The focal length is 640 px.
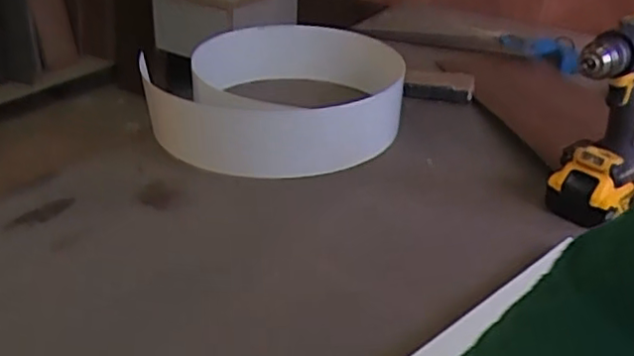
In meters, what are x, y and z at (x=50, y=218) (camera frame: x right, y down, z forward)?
(-0.330, 0.050, 0.778)

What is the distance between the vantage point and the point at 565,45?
4.099 ft

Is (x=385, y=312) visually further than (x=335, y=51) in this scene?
No

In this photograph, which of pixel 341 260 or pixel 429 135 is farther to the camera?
pixel 429 135

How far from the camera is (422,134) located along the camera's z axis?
1011mm

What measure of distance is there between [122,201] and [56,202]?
0.082 metres

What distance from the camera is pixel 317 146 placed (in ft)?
2.964

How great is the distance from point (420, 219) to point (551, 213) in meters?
0.170

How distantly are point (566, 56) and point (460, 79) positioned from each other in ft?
0.852

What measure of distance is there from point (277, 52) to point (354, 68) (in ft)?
0.488

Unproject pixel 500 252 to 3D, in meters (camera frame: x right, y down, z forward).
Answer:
(0.215, 0.087, 0.756)

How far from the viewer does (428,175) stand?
0.929 meters

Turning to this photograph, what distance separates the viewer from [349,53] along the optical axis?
1122 mm

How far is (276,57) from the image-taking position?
1.102 m

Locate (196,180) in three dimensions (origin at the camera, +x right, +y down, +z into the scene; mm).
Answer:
(-164, 4, 866)

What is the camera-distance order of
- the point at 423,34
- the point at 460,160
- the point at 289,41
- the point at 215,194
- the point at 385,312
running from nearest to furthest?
the point at 385,312 → the point at 215,194 → the point at 460,160 → the point at 289,41 → the point at 423,34

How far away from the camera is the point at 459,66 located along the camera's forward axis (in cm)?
120.3

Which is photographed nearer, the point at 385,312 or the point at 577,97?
the point at 385,312

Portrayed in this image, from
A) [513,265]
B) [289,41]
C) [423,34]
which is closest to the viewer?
[513,265]

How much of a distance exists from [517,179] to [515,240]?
16.6 centimetres

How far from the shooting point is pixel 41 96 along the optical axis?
7.976 feet

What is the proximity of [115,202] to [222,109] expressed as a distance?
0.188m

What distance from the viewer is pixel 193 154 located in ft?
2.985
